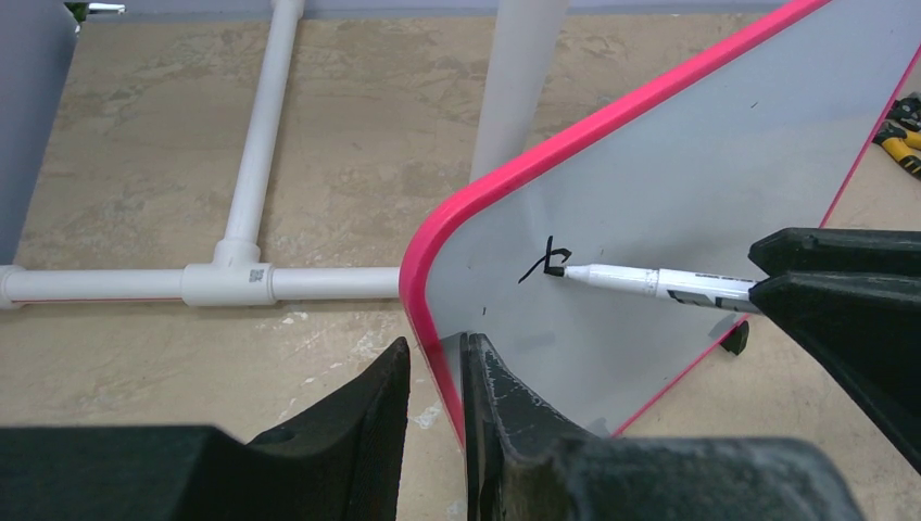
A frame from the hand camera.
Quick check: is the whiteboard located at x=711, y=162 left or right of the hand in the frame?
right
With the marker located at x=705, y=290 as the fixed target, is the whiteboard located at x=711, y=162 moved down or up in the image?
down
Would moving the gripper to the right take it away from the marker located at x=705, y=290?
no
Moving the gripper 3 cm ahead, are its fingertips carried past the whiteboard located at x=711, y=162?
no
